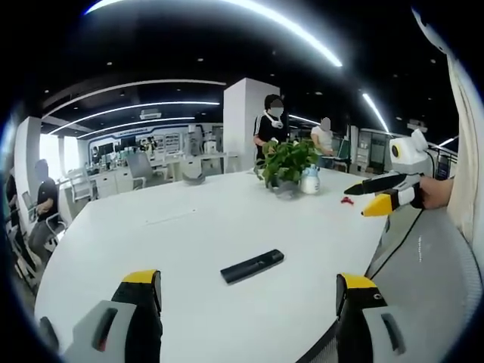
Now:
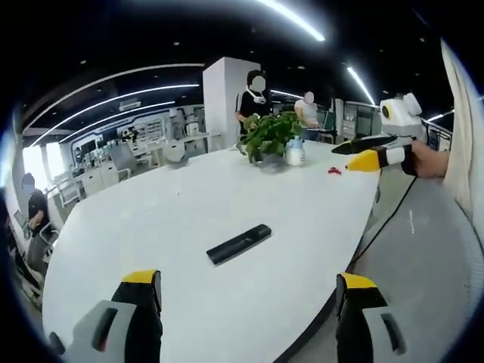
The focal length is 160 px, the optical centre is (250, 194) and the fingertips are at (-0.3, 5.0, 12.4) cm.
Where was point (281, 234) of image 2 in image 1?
[293, 260]
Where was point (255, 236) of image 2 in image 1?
[268, 260]
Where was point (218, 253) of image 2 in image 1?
[231, 273]
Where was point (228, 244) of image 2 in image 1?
[242, 265]
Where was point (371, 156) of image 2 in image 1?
[385, 200]
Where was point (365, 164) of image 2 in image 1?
[379, 209]
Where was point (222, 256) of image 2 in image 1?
[235, 276]
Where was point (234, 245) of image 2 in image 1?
[248, 267]
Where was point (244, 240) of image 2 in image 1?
[258, 263]
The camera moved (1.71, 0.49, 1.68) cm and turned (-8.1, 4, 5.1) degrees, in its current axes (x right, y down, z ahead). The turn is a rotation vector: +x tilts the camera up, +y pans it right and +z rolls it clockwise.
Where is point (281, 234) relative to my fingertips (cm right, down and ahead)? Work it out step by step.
Match in image 1: (293, 260)
Lens distortion: small
Without the rotation = (293, 260) rotated by (8.1, -4, -5.1) degrees = (284, 231)
Shift in x = 284 - 281 = 3 px, too small to triangulate
Depth ≈ 35.3 cm
Right of the camera ≈ 7.3 cm
Down from the camera ≈ 9.2 cm
From the fingertips = (right, down, depth) - fingertips = (7.3, 9.2, 35.3) - (-0.3, 5.0, 12.4) = (7.6, 4.2, 22.9) cm
Would closing now pinch that exact spot? no
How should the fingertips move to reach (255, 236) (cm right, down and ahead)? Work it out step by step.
Match in image 1: (268, 260)
Lens distortion: small
Without the rotation = (268, 260) rotated by (8.1, -4, -5.1) degrees = (261, 233)
Shift in x = 261 - 255 = 6 px, too small to triangulate
Depth ≈ 34.3 cm
Right of the camera = (x - centre x) * depth / focal length = (255 - 250) * 34.3 / 160 = 1.1 cm
Down from the camera = (y - centre y) * depth / focal length = (236 - 194) * 34.3 / 160 = 9.0 cm
From the fingertips = (right, down, depth) - fingertips = (1.1, 9.0, 34.3) - (-0.3, 5.0, 12.4) = (1.4, 4.0, 21.9) cm
Would closing now pinch that exact spot? no
